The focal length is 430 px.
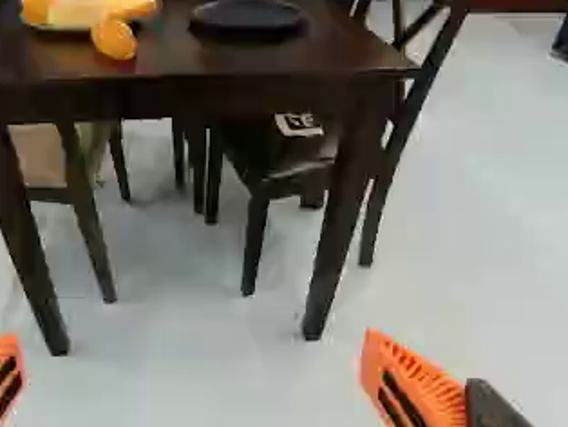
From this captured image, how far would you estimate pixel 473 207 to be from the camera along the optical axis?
186.9 cm

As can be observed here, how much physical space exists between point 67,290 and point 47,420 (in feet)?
1.409

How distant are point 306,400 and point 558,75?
3107 millimetres

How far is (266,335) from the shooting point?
1.207 m

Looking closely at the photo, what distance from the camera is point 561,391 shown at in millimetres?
1209

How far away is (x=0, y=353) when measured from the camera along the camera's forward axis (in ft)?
0.455

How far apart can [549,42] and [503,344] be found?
11.157 ft

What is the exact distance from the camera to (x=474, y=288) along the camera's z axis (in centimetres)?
148.0

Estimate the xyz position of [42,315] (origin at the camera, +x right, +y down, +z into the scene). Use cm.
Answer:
(-58.0, 24.4, 93.2)

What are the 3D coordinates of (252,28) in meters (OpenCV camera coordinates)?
(-0.068, -0.360, 0.886)

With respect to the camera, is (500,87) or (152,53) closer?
(152,53)

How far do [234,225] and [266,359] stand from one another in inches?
22.85

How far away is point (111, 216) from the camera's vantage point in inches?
60.79

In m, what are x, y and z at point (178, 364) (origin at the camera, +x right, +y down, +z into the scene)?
(-0.278, 0.400, 1.081)

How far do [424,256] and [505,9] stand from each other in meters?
3.997

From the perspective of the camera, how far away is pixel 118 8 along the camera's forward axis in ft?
2.848

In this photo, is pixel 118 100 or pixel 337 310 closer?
pixel 118 100

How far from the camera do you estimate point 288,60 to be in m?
0.778

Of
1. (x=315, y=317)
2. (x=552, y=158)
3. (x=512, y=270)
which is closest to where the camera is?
(x=315, y=317)

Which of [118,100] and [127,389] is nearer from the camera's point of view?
[118,100]

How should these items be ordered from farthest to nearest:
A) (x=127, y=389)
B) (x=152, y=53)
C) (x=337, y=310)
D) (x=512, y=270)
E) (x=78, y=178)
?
(x=512, y=270), (x=337, y=310), (x=127, y=389), (x=78, y=178), (x=152, y=53)

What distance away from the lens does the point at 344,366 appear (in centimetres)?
116.7

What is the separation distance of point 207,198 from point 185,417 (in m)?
0.767
